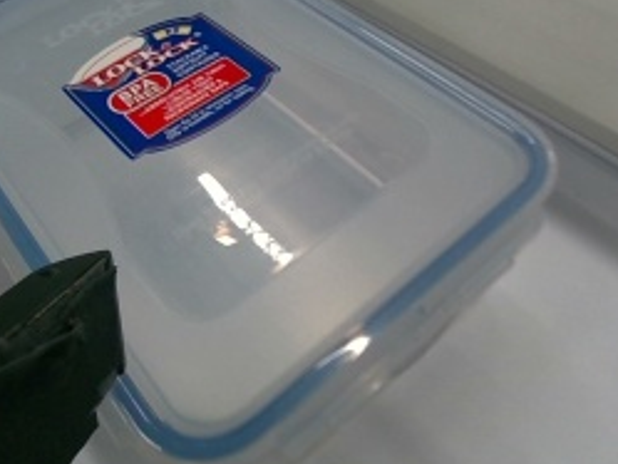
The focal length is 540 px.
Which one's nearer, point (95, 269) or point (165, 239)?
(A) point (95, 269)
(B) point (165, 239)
(A) point (95, 269)
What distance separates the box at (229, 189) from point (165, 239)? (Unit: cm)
2.0 cm.
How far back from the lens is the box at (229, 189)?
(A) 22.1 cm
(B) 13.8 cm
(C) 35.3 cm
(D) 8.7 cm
(B) 13.8 cm
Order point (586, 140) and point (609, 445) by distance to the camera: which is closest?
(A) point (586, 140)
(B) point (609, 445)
(B) point (609, 445)
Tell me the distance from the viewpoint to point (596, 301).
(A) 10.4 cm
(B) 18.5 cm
(B) 18.5 cm
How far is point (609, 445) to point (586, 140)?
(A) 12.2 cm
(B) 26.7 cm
(A) 12.2 cm
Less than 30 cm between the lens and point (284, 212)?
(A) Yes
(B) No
(A) Yes
